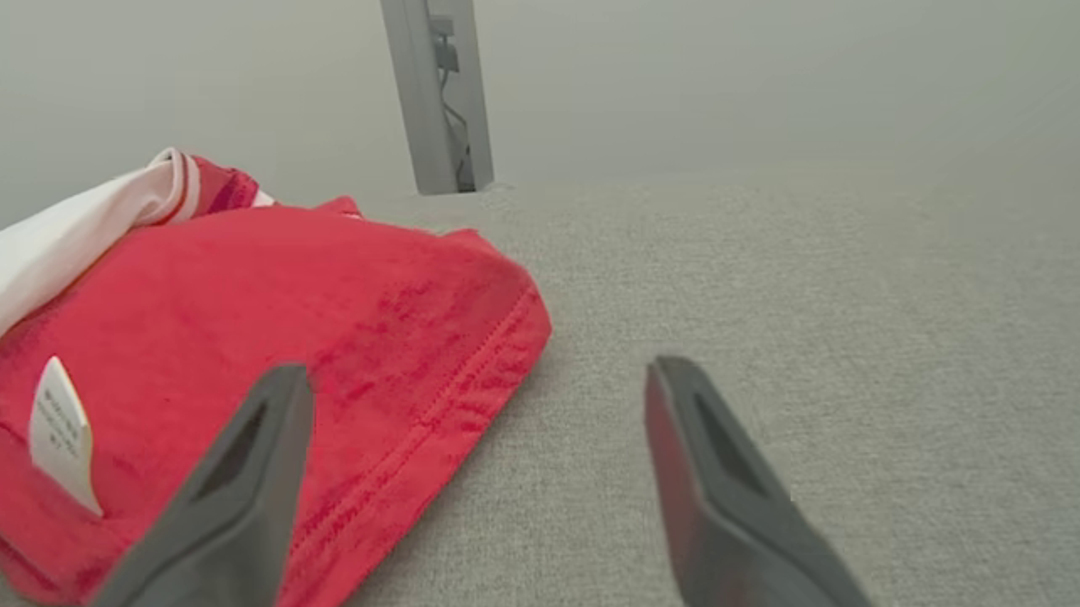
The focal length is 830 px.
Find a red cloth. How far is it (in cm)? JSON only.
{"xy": [232, 293], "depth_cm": 23.4}
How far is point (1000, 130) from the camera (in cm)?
66.2
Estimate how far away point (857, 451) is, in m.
0.223
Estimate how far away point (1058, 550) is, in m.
0.189
